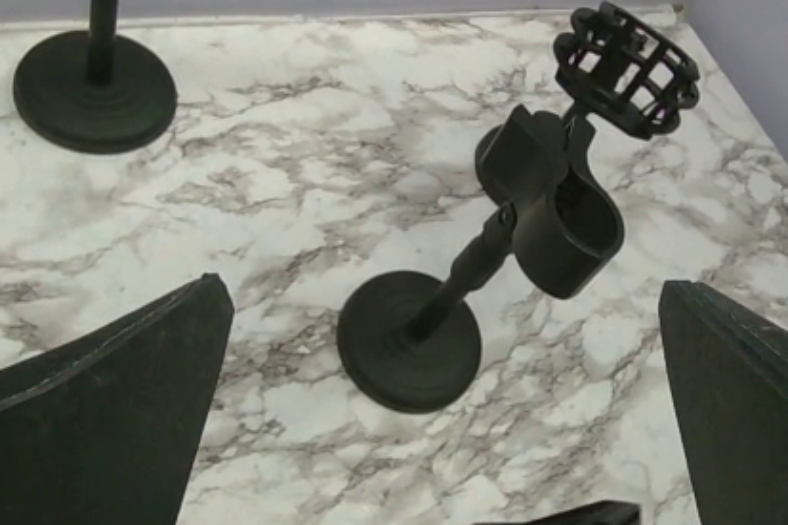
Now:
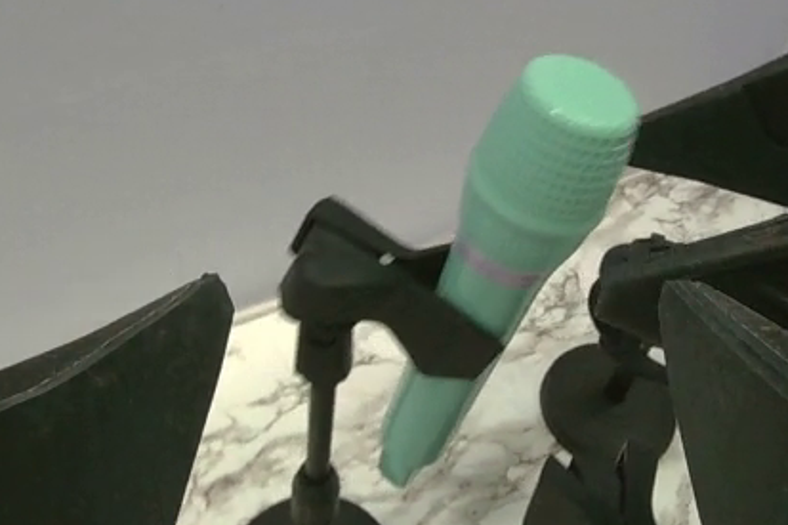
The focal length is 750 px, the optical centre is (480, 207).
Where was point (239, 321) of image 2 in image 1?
[224, 23]
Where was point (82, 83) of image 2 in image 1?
out of view
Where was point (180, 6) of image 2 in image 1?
out of view
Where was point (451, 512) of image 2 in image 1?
[386, 215]
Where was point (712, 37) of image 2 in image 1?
out of view
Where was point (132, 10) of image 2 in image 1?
out of view
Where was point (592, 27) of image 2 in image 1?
out of view
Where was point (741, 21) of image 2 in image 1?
out of view
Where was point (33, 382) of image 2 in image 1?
on the gripper
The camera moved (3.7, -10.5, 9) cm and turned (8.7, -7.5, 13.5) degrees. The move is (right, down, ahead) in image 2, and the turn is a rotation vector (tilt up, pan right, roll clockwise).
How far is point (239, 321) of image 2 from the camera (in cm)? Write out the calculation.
Match in image 1: (224, 23)
Lens distortion: small
With the camera's turn undone = (224, 23) rotated by (-8.7, 7.5, -13.5) degrees = (312, 193)
Shift in y = 193 − 321 = -128 px
Pixels from centre = 193 − 207 = -14 px
Depth = (focal length × move down − pixels from centre × move ahead) ÷ shift = (750 × (-10.5) − (-14) × 9) ÷ (-128) = (-7875 − (-126)) ÷ (-128) = -7749 ÷ (-128) = 60.5 cm
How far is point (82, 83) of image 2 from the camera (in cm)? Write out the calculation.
Match in image 1: out of view, so can't triangulate
Depth by eye ≈ 41.4 cm
